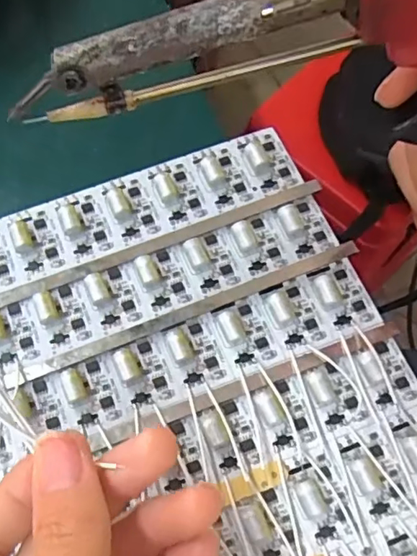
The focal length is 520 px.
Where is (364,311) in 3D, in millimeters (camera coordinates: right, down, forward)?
(64, 15, 229)

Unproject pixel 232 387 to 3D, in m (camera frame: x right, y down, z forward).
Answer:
(0.009, 0.045, 0.207)

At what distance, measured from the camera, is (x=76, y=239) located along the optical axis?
22.5 centimetres

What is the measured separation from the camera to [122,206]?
226mm

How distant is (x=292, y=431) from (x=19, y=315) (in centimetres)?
12.0

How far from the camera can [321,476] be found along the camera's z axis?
0.650 ft

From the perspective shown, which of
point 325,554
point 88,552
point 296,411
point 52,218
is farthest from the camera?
point 52,218

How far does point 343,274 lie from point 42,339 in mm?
132

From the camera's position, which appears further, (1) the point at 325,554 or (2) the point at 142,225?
(2) the point at 142,225

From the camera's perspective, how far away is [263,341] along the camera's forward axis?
0.713 feet

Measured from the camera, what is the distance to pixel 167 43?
0.510 ft

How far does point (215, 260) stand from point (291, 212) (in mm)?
39

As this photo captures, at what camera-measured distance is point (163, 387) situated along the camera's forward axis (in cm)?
20.4

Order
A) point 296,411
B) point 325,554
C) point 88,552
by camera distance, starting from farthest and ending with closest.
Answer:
point 296,411, point 325,554, point 88,552

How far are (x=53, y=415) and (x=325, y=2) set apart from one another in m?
0.16

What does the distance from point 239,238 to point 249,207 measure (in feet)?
0.06

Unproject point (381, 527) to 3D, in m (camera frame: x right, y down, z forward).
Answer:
(0.063, 0.093, 0.194)

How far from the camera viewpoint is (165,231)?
0.23 m

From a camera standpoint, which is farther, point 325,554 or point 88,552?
point 325,554

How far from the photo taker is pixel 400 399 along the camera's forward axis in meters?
0.21

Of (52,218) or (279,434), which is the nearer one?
(279,434)

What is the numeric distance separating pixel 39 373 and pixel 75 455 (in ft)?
0.26

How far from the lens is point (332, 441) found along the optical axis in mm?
204
